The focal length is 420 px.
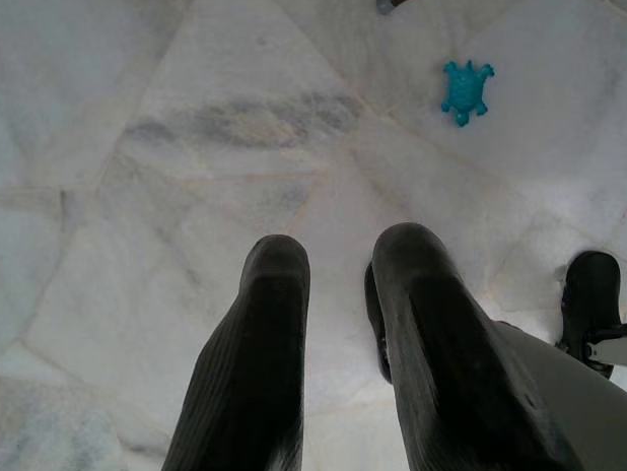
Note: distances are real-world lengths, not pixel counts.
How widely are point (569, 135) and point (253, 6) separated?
51.0 cm

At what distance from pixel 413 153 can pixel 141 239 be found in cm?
45.1

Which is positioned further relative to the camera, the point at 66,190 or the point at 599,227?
the point at 66,190

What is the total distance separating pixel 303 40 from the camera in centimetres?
62.3

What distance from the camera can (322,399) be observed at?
65.4cm

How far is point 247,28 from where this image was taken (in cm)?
63.1

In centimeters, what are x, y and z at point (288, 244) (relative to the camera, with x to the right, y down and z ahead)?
(-0.6, 0.2, 9.4)

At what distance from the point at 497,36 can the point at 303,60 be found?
0.933 ft

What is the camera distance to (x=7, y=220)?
27.37 inches

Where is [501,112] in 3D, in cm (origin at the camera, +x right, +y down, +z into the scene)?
(27.6, -18.1, 59.9)

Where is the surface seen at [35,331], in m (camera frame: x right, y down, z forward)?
(-0.474, 0.163, 0.701)

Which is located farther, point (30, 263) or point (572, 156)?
point (30, 263)

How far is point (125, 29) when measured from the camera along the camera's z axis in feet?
2.141

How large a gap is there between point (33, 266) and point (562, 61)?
0.890 m

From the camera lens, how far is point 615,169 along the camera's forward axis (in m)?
0.593

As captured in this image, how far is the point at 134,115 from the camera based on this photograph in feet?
2.162

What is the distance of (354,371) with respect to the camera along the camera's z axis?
25.44 inches

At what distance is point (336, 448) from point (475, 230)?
1.328ft

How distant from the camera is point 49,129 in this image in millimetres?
677

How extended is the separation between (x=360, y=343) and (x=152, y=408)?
363mm

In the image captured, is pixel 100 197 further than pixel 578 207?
Yes
